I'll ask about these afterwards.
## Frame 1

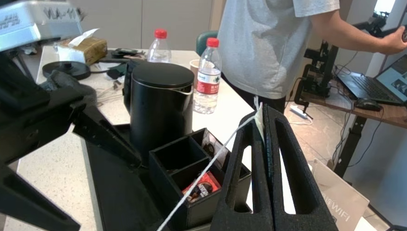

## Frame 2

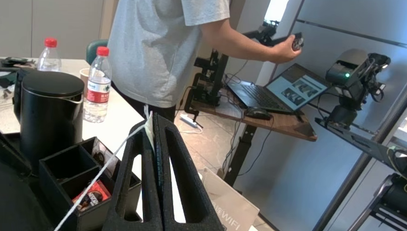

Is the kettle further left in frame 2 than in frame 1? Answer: yes
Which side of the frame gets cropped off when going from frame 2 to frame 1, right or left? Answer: right
